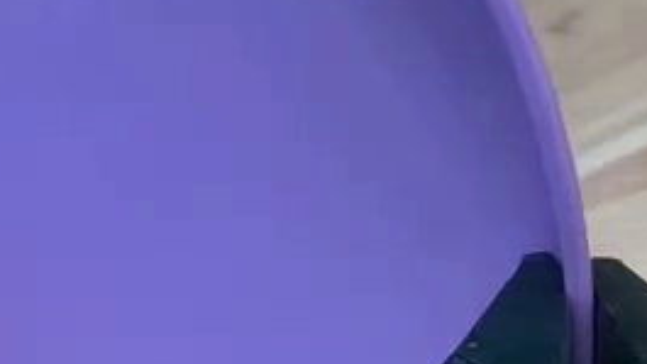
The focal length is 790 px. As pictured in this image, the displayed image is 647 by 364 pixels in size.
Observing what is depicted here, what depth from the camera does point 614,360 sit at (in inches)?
3.05

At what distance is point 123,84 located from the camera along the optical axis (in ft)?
0.503

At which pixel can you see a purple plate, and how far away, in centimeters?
[115, 101], 15.5 centimeters

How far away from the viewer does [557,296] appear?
0.286 feet

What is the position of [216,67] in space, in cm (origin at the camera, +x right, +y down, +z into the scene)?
(-1.7, -2.0, 14.2)

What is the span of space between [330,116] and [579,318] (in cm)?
6.1

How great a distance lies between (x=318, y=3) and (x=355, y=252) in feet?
0.139

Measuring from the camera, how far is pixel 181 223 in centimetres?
15.7

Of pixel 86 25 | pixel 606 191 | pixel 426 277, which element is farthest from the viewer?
pixel 606 191

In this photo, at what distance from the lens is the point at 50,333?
180 millimetres

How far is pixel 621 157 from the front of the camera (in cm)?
25.7

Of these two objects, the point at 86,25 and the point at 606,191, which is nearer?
the point at 86,25

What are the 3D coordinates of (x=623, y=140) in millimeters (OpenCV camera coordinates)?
(101, -14, 255)

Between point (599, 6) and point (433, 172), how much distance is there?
5.82 inches

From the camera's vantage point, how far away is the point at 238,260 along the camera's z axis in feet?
0.504

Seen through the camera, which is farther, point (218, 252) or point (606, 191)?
point (606, 191)

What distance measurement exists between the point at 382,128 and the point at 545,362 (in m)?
0.064

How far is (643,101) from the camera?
0.249 meters
